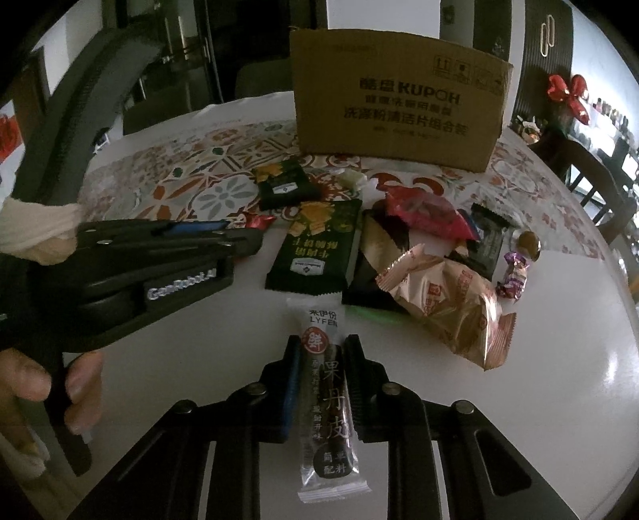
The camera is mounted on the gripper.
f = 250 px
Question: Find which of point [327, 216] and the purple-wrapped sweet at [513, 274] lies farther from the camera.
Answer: point [327, 216]

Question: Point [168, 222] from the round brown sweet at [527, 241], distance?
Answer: approx. 277 millimetres

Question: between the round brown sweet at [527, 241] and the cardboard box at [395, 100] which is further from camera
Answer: the cardboard box

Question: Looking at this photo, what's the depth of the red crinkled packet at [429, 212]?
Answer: approx. 167 millimetres

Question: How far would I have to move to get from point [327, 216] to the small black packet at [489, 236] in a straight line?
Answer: approx. 132 millimetres

